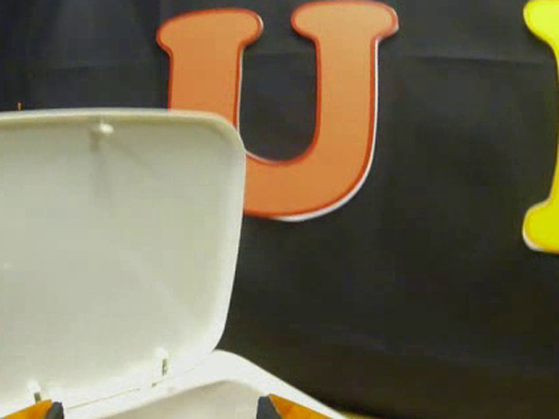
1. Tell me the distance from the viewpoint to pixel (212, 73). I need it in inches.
19.7 inches.
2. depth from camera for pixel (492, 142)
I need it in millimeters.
402 millimeters.
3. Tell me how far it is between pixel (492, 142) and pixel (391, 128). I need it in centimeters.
11.2 centimeters.
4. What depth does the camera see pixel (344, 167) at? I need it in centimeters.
46.5 centimeters.
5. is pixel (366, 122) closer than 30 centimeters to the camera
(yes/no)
No.
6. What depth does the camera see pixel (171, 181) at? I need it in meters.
0.214 meters.
